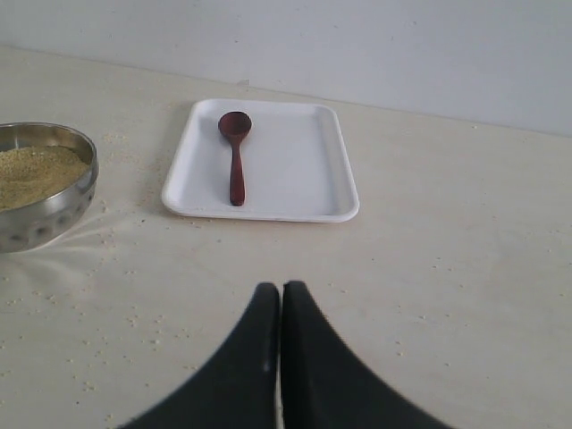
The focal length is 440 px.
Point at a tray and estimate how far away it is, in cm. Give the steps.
Pixel: (304, 171)
Opposite edges: (174, 155), (349, 165)
Apparent size = √((349 - 174)² + (165 - 155)²) = 175 px
Physical size ≈ 19.4 cm
Depth = focal length × physical size / apparent size = 440 × 19.4 / 175 = 48.8 cm
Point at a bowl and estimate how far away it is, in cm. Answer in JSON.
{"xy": [45, 218], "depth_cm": 32.7}
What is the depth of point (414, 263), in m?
0.390
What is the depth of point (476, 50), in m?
0.571
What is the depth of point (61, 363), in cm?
29.2
